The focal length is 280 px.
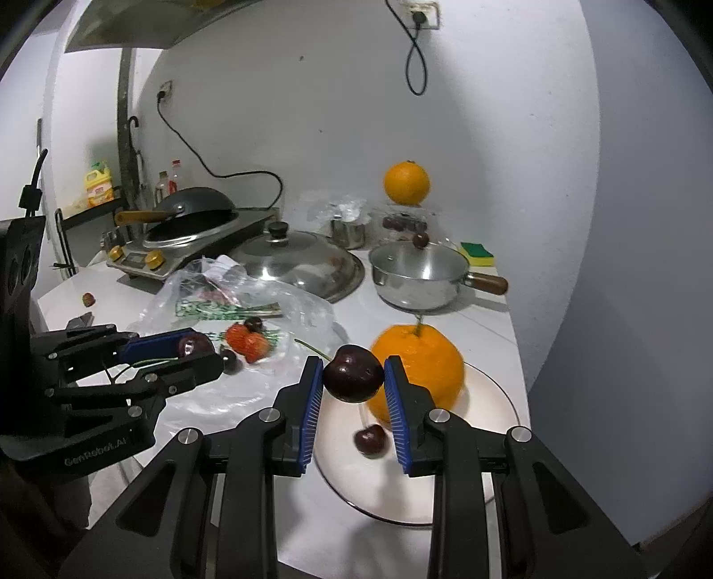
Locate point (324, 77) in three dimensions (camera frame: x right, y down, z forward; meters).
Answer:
(-0.075, -0.565, 0.563)

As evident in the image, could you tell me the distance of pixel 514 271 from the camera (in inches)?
24.89

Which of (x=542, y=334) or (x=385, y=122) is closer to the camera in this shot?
(x=385, y=122)

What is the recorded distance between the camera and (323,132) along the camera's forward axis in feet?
2.100

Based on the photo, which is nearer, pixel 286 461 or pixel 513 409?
pixel 286 461

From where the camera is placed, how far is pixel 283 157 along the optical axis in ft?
2.330

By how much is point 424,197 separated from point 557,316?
53.1 centimetres

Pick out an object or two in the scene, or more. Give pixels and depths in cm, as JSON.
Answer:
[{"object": "plate", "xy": [490, 401], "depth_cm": 22.9}, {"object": "green-yellow sponge", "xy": [476, 254], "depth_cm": 57.6}, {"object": "plastic bag", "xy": [284, 307], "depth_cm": 34.0}]

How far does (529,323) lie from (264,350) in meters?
0.714

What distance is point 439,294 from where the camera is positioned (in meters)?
0.384

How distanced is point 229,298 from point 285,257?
0.121 metres

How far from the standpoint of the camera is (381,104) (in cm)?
56.0

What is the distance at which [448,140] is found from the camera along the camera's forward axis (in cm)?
55.1

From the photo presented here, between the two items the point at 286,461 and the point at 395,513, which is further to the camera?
the point at 395,513

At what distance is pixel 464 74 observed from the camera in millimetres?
453

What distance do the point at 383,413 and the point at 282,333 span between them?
20.9 centimetres

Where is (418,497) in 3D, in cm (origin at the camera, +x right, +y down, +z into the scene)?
(5.1, 15.9, 16.3)

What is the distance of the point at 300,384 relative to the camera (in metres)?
0.097
